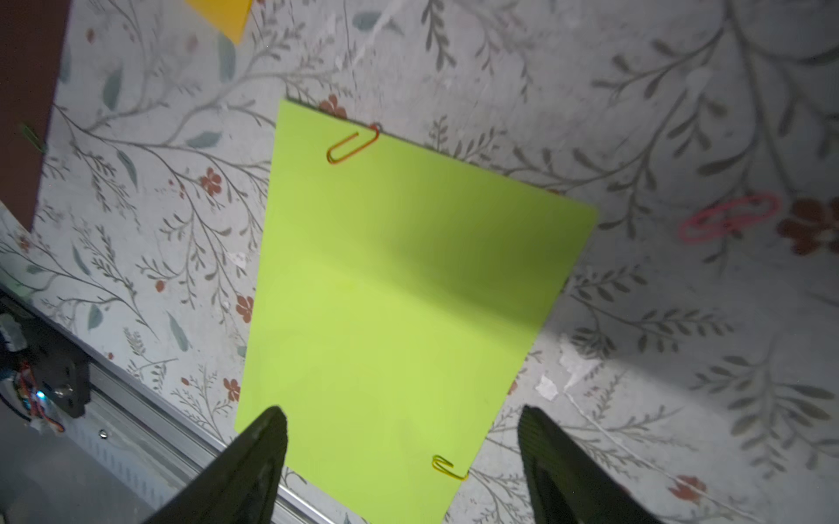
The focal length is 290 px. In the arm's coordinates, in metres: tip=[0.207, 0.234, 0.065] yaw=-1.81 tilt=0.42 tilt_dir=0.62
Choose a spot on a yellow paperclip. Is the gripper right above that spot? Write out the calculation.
Yellow paperclip: at (447, 467)
Where the gripper would land: (443, 347)
Offset right in the image ≈ 0.004 m
Offset up in the image ≈ -0.066 m
Image right, in the arm's axes = (cos(yaw), sin(yaw)) = (cos(-1.81), sin(-1.81)) = (-0.237, -0.972)
Image up, in the arm's axes = (-sin(yaw), cos(yaw)) = (0.972, -0.237)
Move = offset right × image right + offset up × image up = 0.004 × (-0.237, -0.972) + (-0.066) × (0.972, -0.237) = (-0.065, 0.012) m
Target = tip + move = (0.207, 0.234) + (-0.065, 0.012) = (0.142, 0.246) m
Length of the move = √((-0.065)² + 0.012²) = 0.066 m
Lined up (within 0.02 m)? 0.066 ≥ 0.02, so no
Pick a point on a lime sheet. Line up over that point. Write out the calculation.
Lime sheet: at (399, 294)
Where the gripper would land: (443, 347)
Offset right in the image ≈ -0.023 m
Offset up in the image ≈ 0.023 m
Image right, in the arm's axes = (cos(yaw), sin(yaw)) = (cos(-1.81), sin(-1.81)) = (-0.237, -0.972)
Image up, in the arm's axes = (-sin(yaw), cos(yaw)) = (0.972, -0.237)
Move = offset right × image right + offset up × image up = -0.023 × (-0.237, -0.972) + 0.023 × (0.972, -0.237) = (0.028, 0.017) m
Target = tip + move = (0.207, 0.234) + (0.028, 0.017) = (0.235, 0.251) m
Length of the move = √(0.028² + 0.017²) = 0.033 m
Lined up already (within 0.02 m)? 0.033 ≥ 0.02, so no
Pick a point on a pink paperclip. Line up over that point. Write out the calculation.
Pink paperclip: at (729, 219)
Where the gripper would land: (443, 347)
Offset right in the image ≈ 0.098 m
Offset up in the image ≈ 0.062 m
Image right, in the arm's axes = (cos(yaw), sin(yaw)) = (cos(-1.81), sin(-1.81)) = (-0.237, -0.972)
Image up, in the arm's axes = (-sin(yaw), cos(yaw)) = (0.972, -0.237)
Move = offset right × image right + offset up × image up = 0.098 × (-0.237, -0.972) + 0.062 × (0.972, -0.237) = (0.037, -0.110) m
Target = tip + move = (0.207, 0.234) + (0.037, -0.110) = (0.244, 0.124) m
Length of the move = √(0.037² + (-0.110)²) = 0.116 m
Lined up already (within 0.02 m)? 0.116 ≥ 0.02, so no
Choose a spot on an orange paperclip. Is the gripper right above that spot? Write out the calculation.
Orange paperclip: at (351, 146)
Where the gripper would land: (443, 347)
Offset right in the image ≈ -0.046 m
Offset up in the image ≈ 0.090 m
Image right, in the arm's axes = (cos(yaw), sin(yaw)) = (cos(-1.81), sin(-1.81)) = (-0.237, -0.972)
Image up, in the arm's axes = (-sin(yaw), cos(yaw)) = (0.972, -0.237)
Move = offset right × image right + offset up × image up = -0.046 × (-0.237, -0.972) + 0.090 × (0.972, -0.237) = (0.098, 0.023) m
Target = tip + move = (0.207, 0.234) + (0.098, 0.023) = (0.305, 0.257) m
Length of the move = √(0.098² + 0.023²) = 0.101 m
Lined up (within 0.02 m)? 0.101 ≥ 0.02, so no
